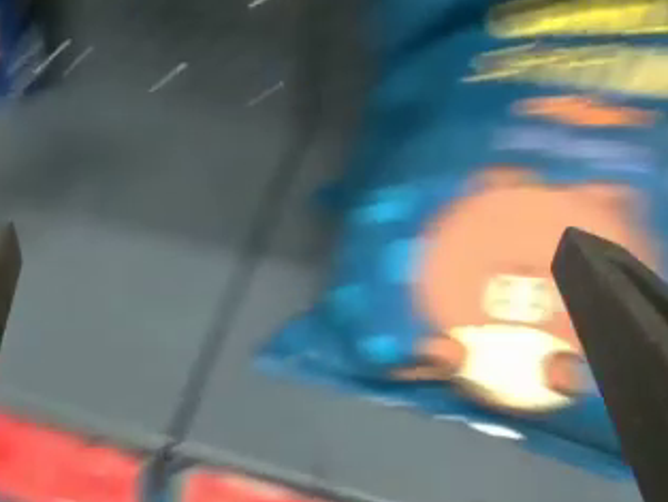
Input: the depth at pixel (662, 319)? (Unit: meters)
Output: 0.107
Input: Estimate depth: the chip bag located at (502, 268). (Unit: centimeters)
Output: 29.2
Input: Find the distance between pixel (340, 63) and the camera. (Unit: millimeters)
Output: 490
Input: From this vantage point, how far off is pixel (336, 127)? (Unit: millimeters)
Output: 506
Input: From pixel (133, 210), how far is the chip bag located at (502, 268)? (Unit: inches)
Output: 8.9
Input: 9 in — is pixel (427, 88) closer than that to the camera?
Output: Nope
